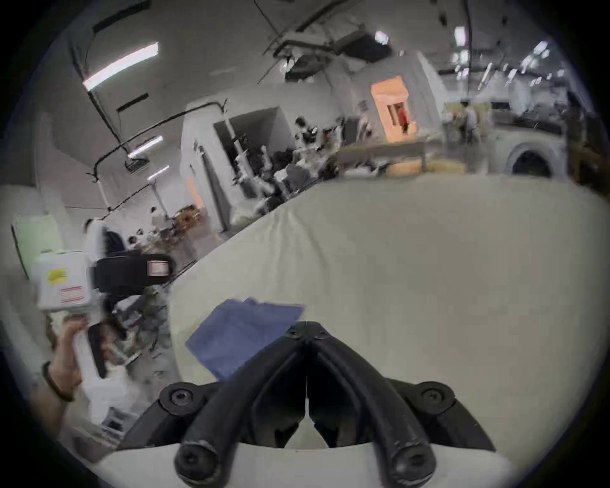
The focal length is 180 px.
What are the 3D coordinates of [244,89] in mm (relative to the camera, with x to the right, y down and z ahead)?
(-1489, -3811, 3207)

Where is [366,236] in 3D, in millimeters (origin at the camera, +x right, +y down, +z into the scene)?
(153, -20, 434)

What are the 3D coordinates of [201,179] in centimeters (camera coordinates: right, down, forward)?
(-228.8, -143.2, 340.7)

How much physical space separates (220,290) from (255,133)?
5800 millimetres

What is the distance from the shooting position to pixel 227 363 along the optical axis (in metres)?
0.235

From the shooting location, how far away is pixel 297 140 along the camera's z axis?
3221 mm

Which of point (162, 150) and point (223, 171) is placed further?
point (162, 150)

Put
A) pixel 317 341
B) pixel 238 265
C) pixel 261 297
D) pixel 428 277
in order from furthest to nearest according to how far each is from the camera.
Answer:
1. pixel 238 265
2. pixel 261 297
3. pixel 428 277
4. pixel 317 341

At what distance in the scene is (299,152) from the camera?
3.387 m

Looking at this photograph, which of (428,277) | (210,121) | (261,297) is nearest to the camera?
(428,277)

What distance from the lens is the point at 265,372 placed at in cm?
6.2

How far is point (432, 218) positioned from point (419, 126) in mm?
5837

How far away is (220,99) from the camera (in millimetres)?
3000

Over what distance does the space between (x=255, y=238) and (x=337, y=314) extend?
524 millimetres

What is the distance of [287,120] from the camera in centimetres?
401.4

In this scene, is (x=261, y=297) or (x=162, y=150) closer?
(x=261, y=297)

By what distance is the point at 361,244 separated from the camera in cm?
41.1

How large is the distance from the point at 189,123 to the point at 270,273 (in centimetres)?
436.7

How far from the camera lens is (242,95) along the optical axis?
3.243 metres

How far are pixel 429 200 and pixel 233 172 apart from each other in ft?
12.557

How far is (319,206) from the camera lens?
0.755 m

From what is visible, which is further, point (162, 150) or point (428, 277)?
point (162, 150)

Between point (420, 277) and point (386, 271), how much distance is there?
2.56 inches
